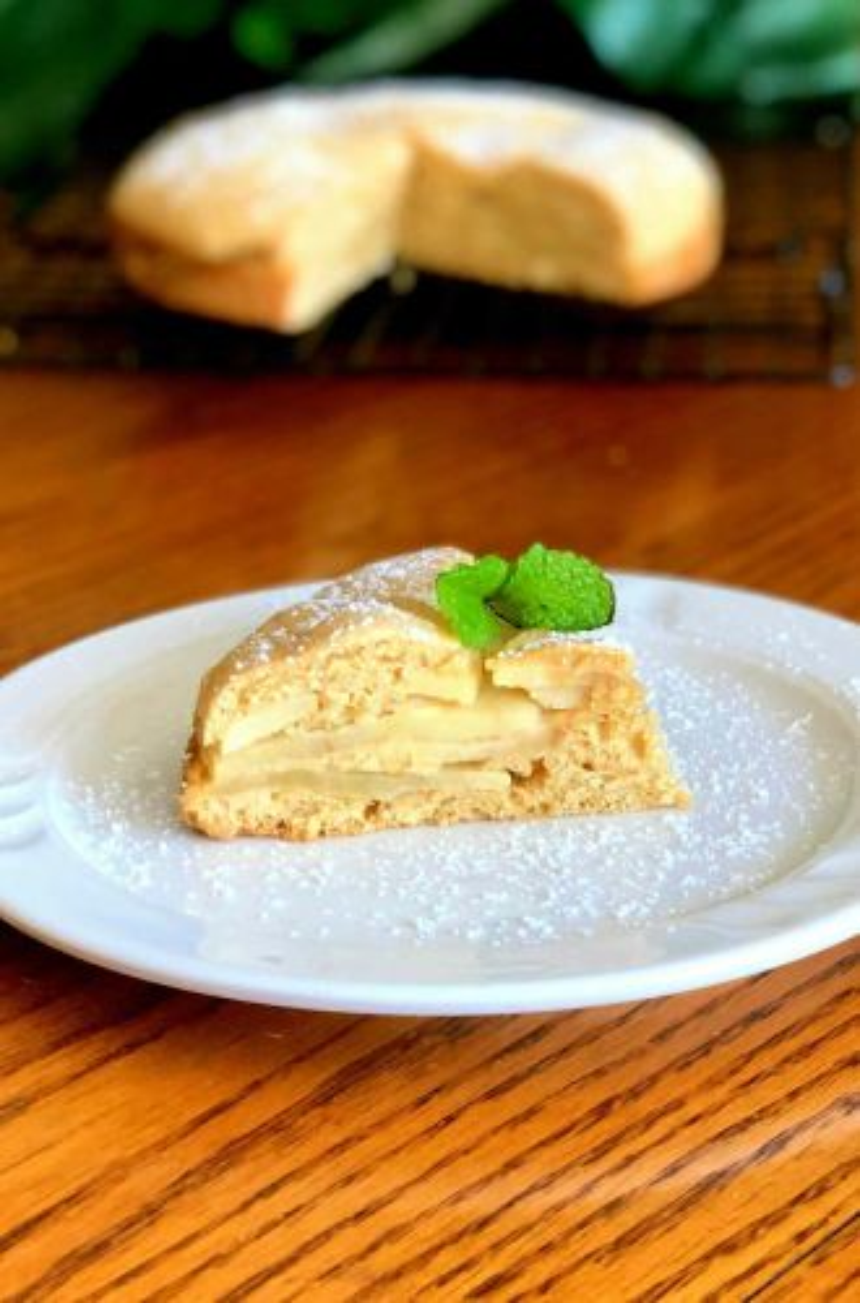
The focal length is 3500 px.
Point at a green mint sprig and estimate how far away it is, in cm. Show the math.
Location: (525, 595)
Opposite edges: (439, 600), (613, 590)
Span in the image = √((613 - 439)² + (600 - 590)²) = 174 px
Physical span ≈ 4.0 cm
Depth = focal length × physical span / span in the image = 3500 × 4.0 / 174 = 80.5 cm
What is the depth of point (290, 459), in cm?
114.1
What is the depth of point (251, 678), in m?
0.785
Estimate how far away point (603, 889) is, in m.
0.742
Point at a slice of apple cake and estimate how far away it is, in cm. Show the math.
Location: (418, 720)
Opposite edges: (194, 725), (652, 715)
Span in the image = √((652 - 194)² + (725 - 715)²) = 458 px
Physical span ≈ 10.4 cm
Depth = focal length × physical span / span in the image = 3500 × 10.4 / 458 = 79.5 cm
